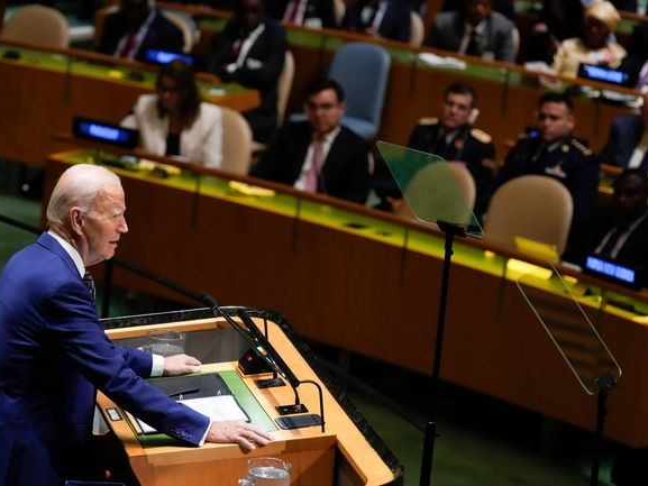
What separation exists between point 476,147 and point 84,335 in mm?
8610

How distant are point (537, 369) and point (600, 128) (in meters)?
5.72

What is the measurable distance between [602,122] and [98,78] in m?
3.13

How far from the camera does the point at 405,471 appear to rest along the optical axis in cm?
941

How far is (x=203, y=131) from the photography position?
1306cm

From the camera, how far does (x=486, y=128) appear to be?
16344 mm

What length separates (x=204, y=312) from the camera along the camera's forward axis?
6.77m

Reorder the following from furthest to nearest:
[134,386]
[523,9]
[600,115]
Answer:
[523,9] > [600,115] > [134,386]

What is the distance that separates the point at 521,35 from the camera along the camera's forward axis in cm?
2102

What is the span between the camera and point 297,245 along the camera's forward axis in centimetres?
1109

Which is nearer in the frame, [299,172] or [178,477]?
[178,477]

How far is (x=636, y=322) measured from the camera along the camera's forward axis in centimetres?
915

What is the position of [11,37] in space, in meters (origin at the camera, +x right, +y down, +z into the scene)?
(-2.22, -1.46, 17.88)

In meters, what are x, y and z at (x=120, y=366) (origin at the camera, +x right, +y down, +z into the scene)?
(-0.40, 0.24, 4.97)

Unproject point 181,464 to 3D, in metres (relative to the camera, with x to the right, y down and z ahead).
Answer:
(-0.29, 0.45, 5.10)

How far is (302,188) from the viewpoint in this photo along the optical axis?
41.5ft

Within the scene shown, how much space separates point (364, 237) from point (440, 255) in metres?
0.44

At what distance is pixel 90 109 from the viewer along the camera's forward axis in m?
15.7

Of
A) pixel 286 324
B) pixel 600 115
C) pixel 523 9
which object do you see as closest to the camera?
pixel 286 324

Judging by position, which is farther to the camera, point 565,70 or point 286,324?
point 565,70

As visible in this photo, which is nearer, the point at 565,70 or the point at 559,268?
the point at 559,268

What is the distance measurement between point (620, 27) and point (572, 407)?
9533mm

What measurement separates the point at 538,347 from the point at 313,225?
5.01 feet
